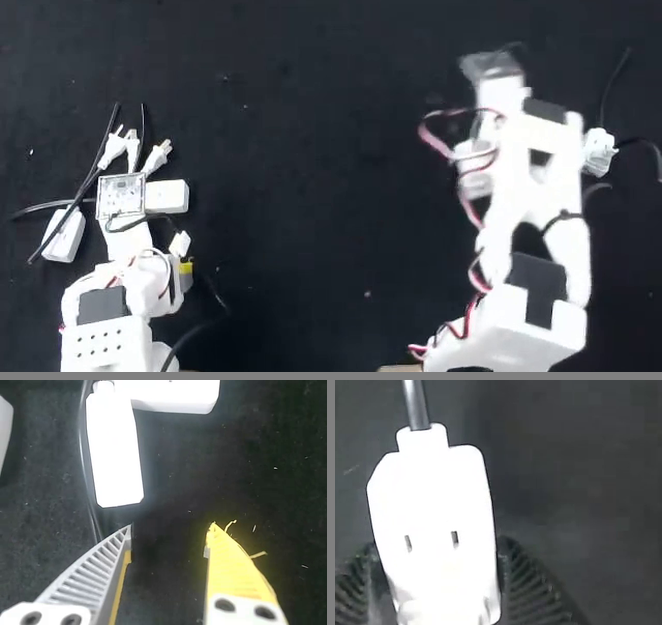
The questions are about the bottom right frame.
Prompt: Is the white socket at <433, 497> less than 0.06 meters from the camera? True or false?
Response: False.

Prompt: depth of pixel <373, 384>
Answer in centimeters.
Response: ~12.9 centimeters.

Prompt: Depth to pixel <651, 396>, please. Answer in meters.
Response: ~0.142 meters.

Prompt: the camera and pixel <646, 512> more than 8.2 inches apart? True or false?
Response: False.

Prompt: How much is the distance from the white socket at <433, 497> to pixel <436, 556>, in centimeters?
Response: ~1.7 centimeters.

